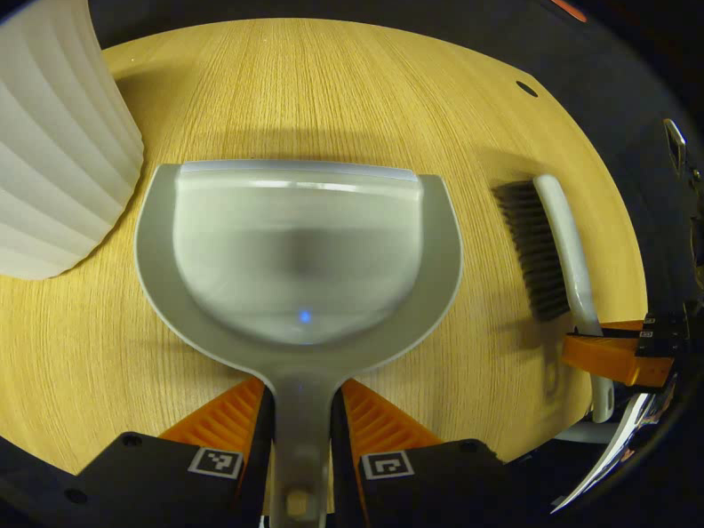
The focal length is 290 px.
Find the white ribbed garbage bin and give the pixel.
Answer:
[5, 163]

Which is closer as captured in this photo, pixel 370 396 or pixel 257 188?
pixel 370 396

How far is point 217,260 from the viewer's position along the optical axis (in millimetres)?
152

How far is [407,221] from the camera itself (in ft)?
0.605

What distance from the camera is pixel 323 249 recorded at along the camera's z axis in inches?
6.64

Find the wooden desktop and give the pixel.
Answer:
(299, 83)

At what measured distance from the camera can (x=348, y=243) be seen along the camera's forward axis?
173 millimetres

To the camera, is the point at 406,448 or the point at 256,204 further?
the point at 256,204

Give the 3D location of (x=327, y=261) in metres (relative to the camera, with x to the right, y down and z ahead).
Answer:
(-0.014, -0.001, 0.168)

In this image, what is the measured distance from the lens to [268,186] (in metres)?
0.164

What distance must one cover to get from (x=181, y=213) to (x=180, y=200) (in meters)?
0.010

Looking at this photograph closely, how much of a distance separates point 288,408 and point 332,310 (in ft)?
0.235

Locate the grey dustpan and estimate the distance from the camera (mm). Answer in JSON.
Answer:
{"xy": [299, 252], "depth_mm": 165}

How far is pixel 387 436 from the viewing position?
8.6 centimetres

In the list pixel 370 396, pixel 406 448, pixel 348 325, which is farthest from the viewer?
pixel 348 325

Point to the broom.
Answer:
(556,243)

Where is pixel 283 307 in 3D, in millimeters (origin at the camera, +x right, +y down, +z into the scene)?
(-39, 28, 156)

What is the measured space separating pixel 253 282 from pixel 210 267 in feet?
0.094

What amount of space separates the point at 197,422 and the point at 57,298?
0.582ft

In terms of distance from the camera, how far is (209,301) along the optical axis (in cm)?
14.6

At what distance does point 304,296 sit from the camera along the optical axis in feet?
0.528
